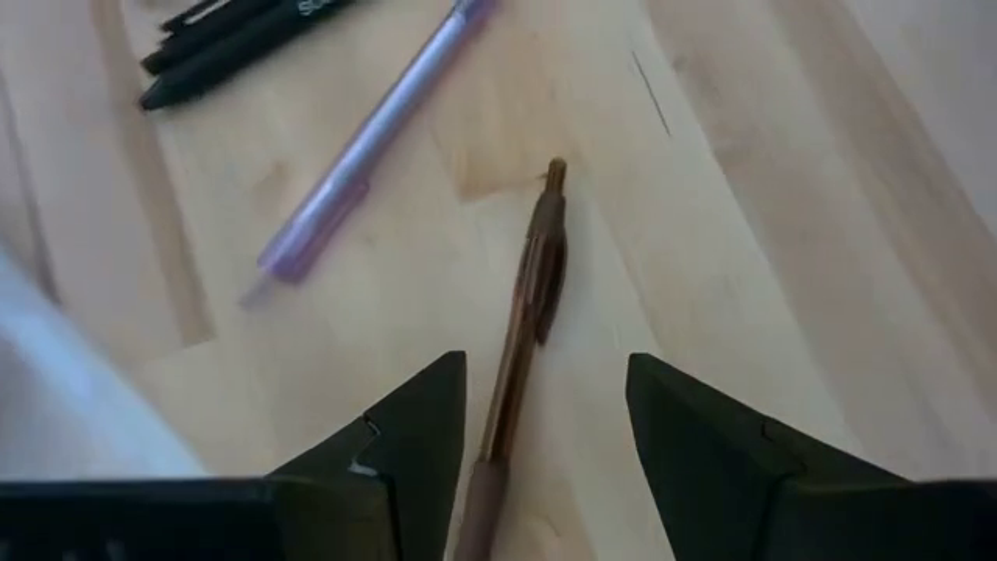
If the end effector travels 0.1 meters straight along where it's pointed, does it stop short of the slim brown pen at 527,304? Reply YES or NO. NO
